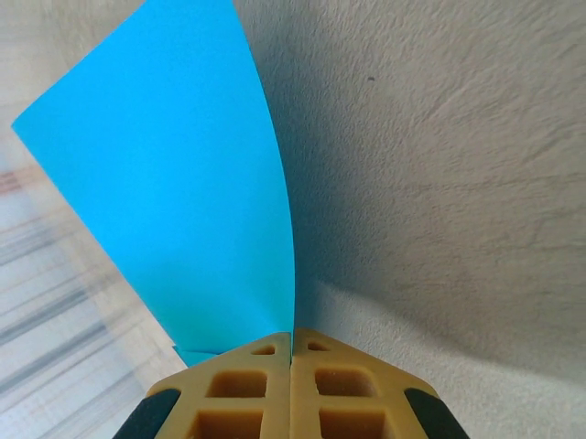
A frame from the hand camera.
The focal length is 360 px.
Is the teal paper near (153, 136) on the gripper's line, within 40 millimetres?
no
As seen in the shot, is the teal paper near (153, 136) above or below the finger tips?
above
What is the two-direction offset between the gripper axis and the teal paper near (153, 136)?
0.037 metres to the left, then 0.049 metres up
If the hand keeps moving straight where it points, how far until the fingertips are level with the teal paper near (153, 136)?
0.026 metres
